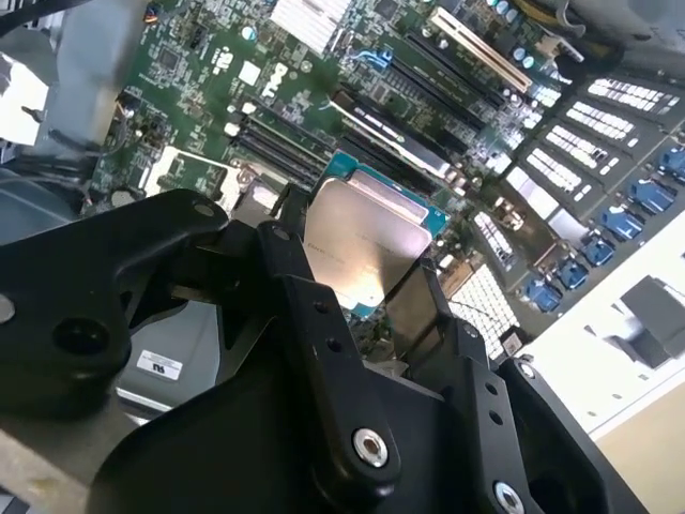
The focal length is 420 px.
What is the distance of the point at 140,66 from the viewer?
30.7cm

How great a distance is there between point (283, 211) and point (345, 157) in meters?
0.025

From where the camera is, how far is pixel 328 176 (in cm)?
13.3

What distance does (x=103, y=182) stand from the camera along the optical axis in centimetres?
35.3

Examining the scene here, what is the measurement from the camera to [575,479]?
3.45 inches

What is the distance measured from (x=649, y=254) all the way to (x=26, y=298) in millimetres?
257

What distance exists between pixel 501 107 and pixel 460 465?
30.8 cm

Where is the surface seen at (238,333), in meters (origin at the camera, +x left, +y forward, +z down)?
(0.025, 0.102, 0.019)

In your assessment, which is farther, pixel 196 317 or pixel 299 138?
pixel 196 317

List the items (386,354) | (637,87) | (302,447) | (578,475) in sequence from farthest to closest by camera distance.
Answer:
(386,354) > (637,87) > (578,475) > (302,447)

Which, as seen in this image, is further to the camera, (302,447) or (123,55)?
(123,55)

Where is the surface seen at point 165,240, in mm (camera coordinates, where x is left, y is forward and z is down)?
(37, 87, -3)

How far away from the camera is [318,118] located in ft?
1.072

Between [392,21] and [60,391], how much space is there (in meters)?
0.307

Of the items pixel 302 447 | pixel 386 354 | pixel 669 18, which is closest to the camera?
pixel 302 447

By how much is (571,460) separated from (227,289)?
8.7 centimetres

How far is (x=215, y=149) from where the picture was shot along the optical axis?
0.338m

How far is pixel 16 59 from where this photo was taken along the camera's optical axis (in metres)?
0.229

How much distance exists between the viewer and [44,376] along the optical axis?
0.054m

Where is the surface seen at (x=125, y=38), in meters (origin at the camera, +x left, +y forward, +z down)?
(0.160, 0.309, -0.161)

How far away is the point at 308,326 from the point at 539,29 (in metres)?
0.308

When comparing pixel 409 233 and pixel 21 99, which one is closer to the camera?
pixel 409 233

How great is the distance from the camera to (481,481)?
6.7cm
